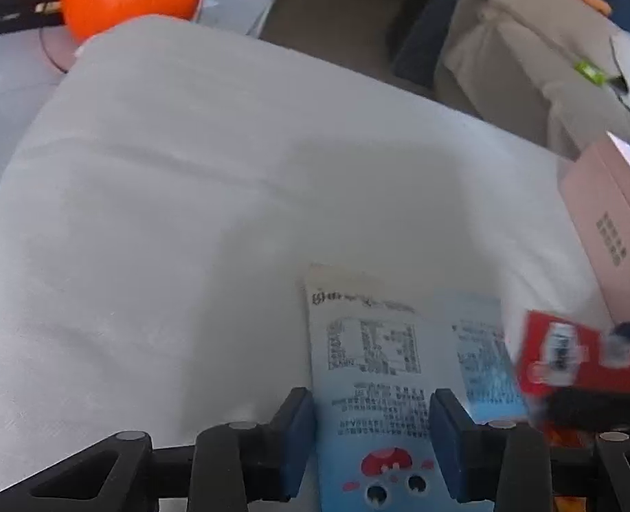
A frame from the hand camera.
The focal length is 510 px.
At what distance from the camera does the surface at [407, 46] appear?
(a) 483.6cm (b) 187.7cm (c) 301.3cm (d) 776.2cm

(b)

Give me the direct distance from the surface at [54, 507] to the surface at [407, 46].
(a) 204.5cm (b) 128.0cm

(a)

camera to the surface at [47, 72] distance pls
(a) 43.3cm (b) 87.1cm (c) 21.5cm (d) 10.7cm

(a)

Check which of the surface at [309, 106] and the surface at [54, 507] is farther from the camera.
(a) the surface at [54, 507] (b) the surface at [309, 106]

(b)

